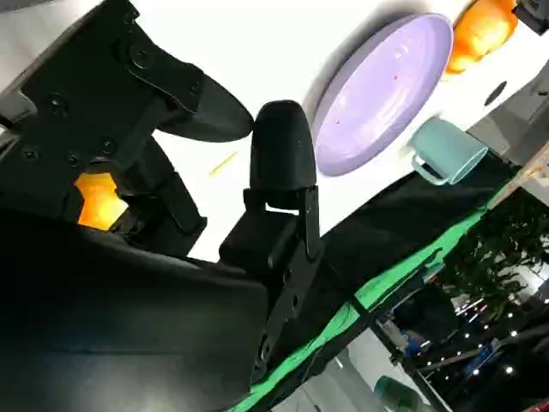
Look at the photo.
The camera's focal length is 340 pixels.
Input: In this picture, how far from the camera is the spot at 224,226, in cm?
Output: 38.2
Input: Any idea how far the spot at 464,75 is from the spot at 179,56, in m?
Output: 0.468
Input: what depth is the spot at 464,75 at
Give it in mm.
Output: 502
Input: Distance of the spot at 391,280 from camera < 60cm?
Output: no
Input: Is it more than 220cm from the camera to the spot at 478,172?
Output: no
